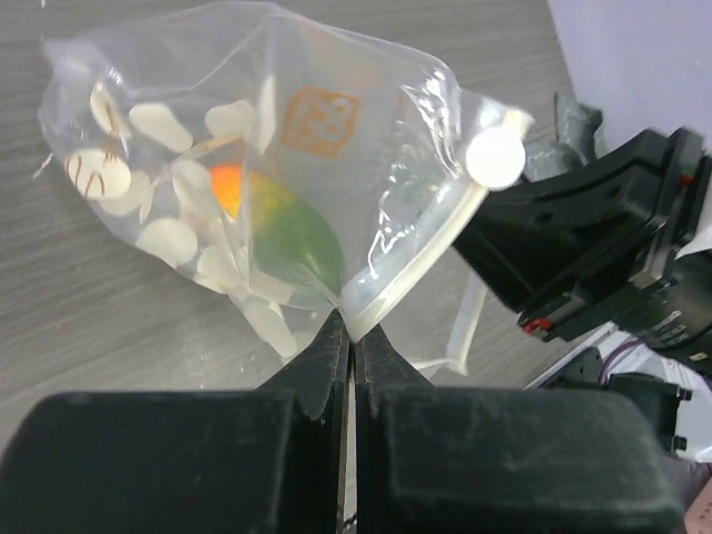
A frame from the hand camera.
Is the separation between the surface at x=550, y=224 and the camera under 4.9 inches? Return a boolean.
false
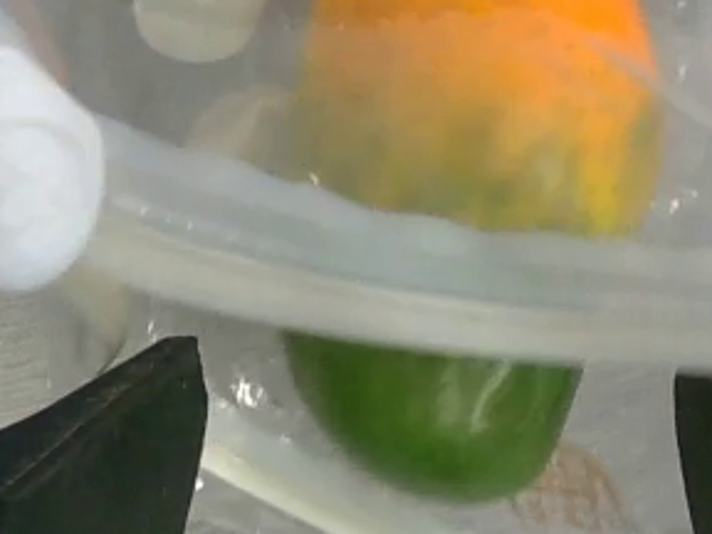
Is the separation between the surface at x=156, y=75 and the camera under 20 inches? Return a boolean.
true
